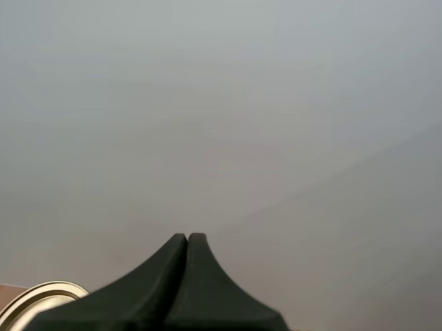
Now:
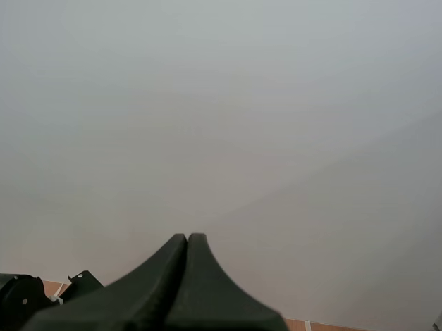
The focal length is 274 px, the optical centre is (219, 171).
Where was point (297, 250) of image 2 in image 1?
[308, 261]
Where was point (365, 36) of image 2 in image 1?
[388, 20]
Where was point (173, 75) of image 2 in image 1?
[167, 73]
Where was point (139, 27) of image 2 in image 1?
[125, 20]
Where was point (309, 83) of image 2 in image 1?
[322, 78]
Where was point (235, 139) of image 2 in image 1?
[238, 143]
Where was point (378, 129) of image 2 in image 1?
[401, 129]
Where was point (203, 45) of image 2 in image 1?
[199, 38]
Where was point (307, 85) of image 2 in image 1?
[319, 80]
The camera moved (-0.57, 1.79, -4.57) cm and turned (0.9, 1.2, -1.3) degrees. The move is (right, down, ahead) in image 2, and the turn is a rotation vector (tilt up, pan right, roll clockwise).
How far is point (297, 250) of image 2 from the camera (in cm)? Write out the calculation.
Same point in image 1: (308, 261)
Lens distortion: small
With the camera's turn undone = (308, 261) rotated by (-0.9, -1.2, 1.3) degrees = (300, 267)
Shift in y = 267 - 250 = 17 px
Pixels from centre = 267 - 171 = 96 px
Depth = (focal length * move down - pixels from centre * move ahead) / shift = (274 * 1.79 - 96 * (-4.57)) / 17 = (490.46 - (-438.72)) / 17 = 929.18 / 17 = 54.7 cm
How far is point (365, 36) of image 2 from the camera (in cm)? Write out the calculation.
Same point in image 1: (388, 20)
Lens distortion: small
With the camera's turn undone = (388, 20) rotated by (-0.9, -1.2, 1.3) degrees = (382, 31)
Shift in x = 382 - 365 = 17 px
Pixels from centre = 382 - 219 = 163 px
Depth = (focal length * move right - pixels from centre * move ahead) / shift = (274 * (-0.57) - 163 * (-4.57)) / 17 = (-156.18 - (-744.91)) / 17 = 588.73 / 17 = 34.6 cm
